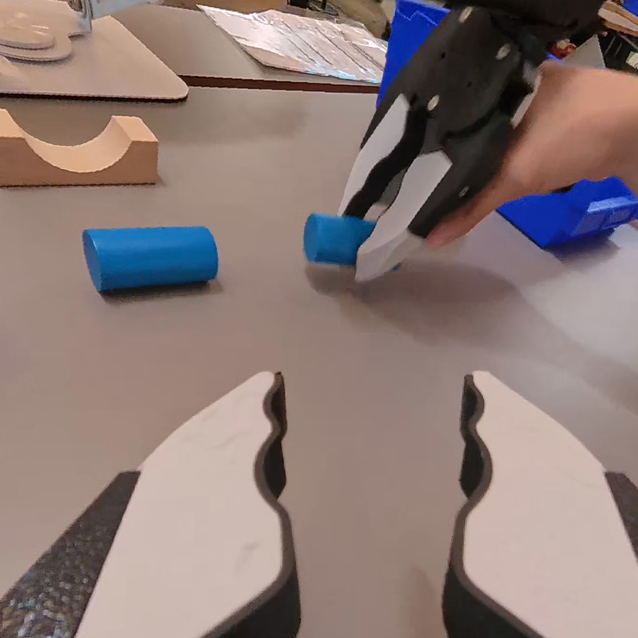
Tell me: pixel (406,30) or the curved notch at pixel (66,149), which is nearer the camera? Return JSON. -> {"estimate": "curved notch at pixel (66,149)"}
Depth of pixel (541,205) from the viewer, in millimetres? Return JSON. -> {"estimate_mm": 477}
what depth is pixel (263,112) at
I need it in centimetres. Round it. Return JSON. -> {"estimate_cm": 52}
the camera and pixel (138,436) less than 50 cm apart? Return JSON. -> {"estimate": true}
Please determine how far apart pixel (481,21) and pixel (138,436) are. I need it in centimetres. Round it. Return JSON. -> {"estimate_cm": 25}
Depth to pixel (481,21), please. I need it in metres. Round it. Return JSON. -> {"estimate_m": 0.27}
